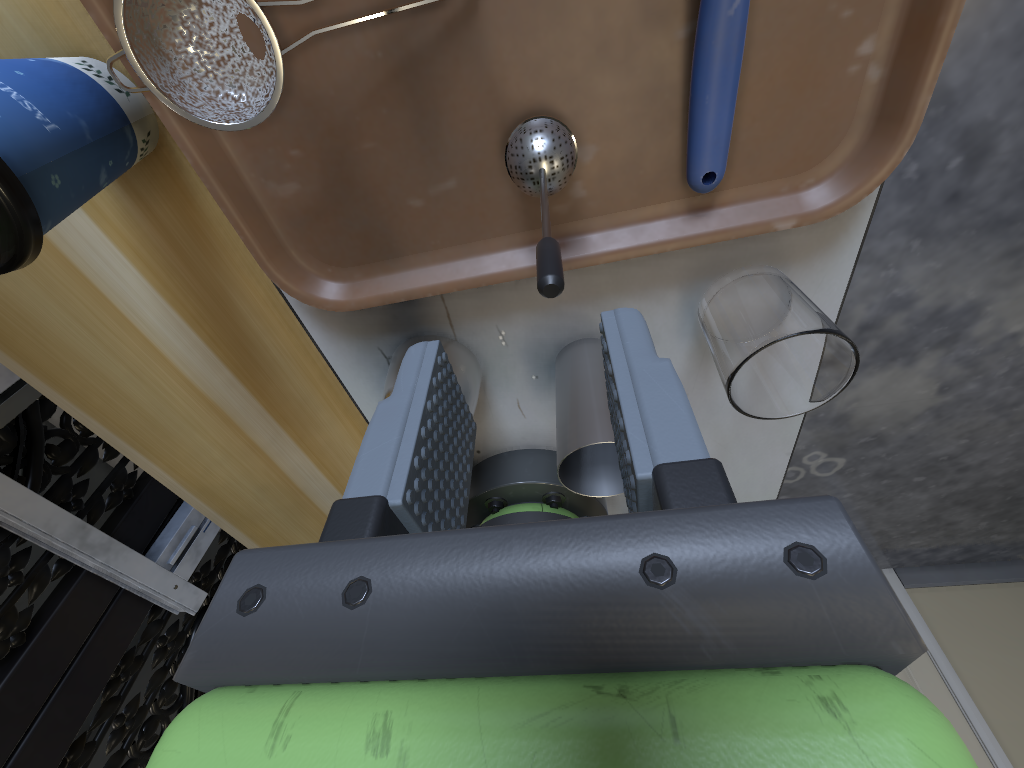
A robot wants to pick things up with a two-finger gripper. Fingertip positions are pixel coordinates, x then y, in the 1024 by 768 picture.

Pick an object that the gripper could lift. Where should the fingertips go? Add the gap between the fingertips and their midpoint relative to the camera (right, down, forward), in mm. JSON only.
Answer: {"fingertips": [[712, 380], [843, 316]], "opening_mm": 90, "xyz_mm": [185, -24, 314]}

